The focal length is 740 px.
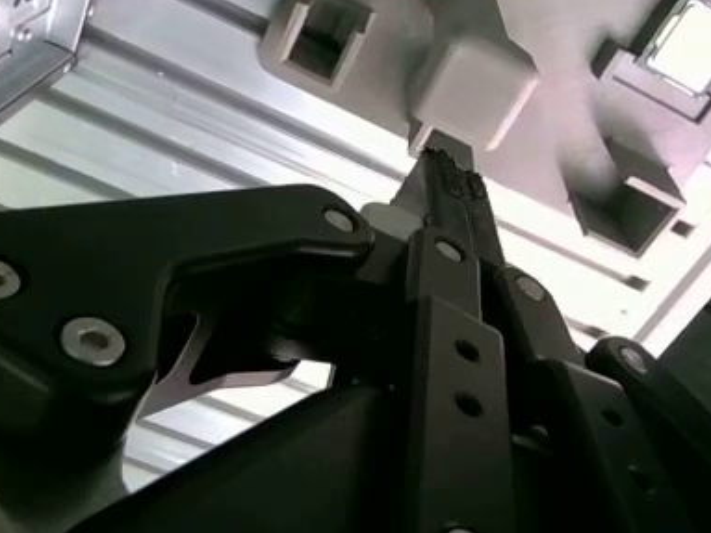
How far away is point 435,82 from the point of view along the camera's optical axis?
203 millimetres

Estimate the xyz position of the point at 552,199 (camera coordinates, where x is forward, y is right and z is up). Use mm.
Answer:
(376, 102, 35)

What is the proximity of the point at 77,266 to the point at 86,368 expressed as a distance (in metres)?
0.02

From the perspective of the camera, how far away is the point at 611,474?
8.1 cm

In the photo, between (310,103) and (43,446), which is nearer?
(43,446)

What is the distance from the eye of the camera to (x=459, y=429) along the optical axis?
79 millimetres

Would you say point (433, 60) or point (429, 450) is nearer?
point (429, 450)

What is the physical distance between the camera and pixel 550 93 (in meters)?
0.34

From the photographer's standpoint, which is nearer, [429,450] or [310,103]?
[429,450]

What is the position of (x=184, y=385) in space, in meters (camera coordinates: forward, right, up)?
(0.105, -0.024, -0.017)

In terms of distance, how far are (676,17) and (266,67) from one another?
187mm

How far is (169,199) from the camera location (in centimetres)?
10.4

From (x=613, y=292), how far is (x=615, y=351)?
31.1 centimetres

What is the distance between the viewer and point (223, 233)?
0.335 ft

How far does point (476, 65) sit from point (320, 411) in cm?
14.0

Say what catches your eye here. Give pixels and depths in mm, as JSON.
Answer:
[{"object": "cpu", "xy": [700, 49], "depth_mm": 313}]

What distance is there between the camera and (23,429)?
0.239 feet

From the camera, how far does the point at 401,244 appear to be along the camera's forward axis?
13.3 centimetres
